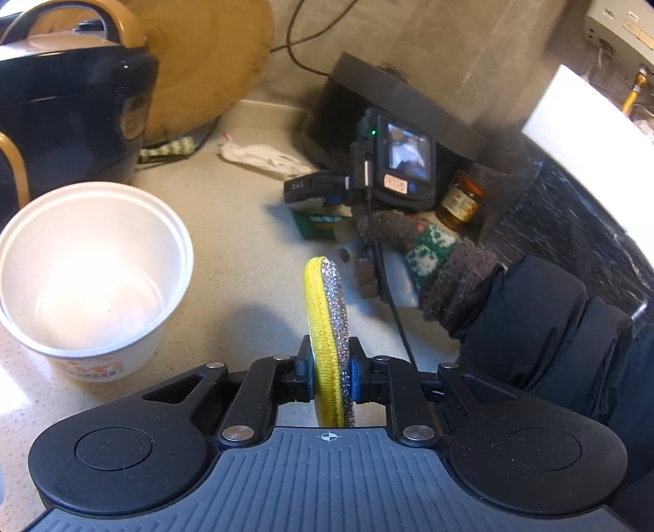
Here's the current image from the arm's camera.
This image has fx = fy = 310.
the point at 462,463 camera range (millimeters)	48
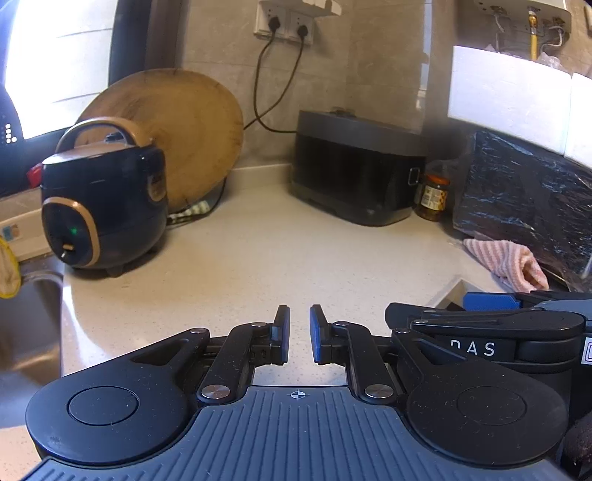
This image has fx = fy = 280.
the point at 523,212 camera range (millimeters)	431
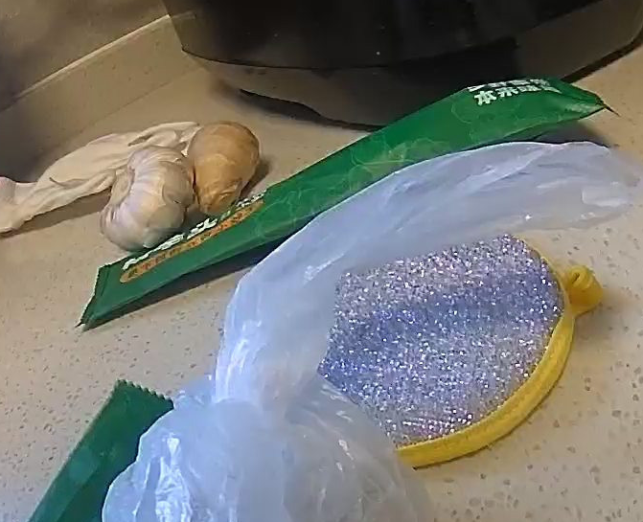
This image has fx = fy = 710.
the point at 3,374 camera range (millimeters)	317
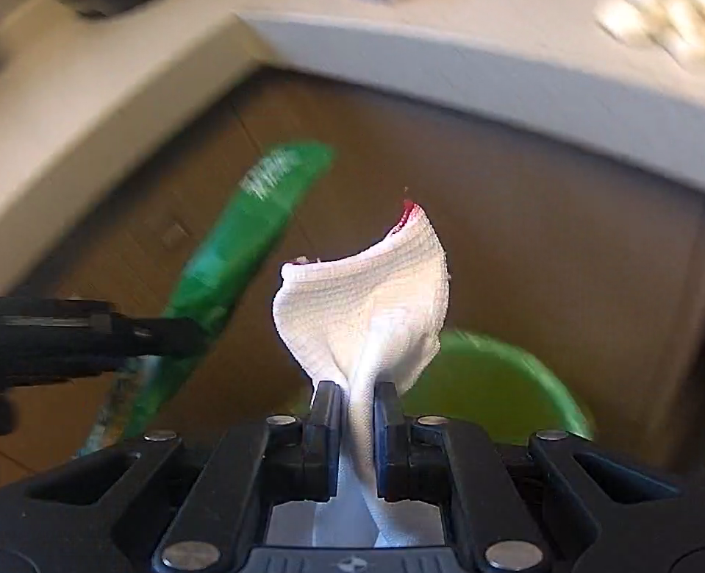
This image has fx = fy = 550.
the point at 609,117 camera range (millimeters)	254
